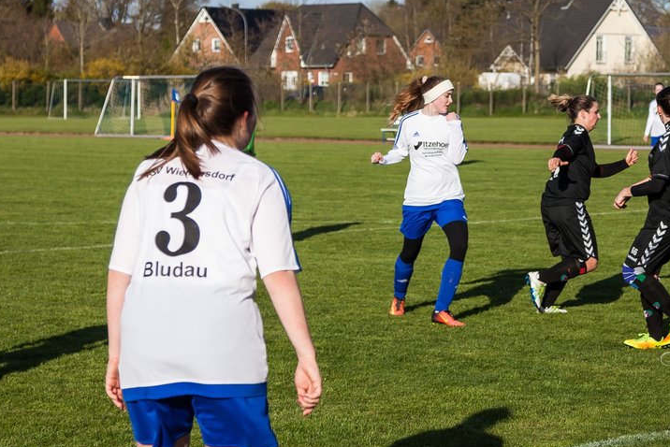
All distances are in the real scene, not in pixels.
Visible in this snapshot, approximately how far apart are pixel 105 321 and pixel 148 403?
249 inches

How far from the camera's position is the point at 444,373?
26.3 ft

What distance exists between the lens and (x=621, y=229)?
1619 cm

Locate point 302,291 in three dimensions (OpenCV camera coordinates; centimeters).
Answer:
(-29, 62, 1137)

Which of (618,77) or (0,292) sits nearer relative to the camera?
(0,292)

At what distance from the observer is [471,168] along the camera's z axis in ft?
90.3

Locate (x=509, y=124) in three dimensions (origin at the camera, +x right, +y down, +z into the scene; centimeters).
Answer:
(786, -444, 5481)

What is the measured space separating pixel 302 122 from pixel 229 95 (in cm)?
5430

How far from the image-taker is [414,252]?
390 inches

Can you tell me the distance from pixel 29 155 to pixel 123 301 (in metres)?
30.3

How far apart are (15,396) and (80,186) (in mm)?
16080

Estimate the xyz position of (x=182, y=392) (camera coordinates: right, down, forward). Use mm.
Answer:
(-452, 503, 3757)

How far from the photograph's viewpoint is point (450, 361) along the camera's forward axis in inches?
331

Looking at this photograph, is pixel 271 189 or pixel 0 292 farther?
pixel 0 292

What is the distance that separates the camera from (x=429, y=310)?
10.4 metres

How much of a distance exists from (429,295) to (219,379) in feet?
24.7

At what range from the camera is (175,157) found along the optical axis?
151 inches

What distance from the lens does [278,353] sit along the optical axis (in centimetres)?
877

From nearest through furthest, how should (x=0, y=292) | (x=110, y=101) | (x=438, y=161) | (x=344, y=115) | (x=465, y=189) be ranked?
(x=438, y=161)
(x=0, y=292)
(x=465, y=189)
(x=110, y=101)
(x=344, y=115)

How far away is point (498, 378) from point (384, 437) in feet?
5.06

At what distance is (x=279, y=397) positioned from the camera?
7.46 metres

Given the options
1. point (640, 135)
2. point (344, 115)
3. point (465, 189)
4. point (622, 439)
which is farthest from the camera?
point (344, 115)
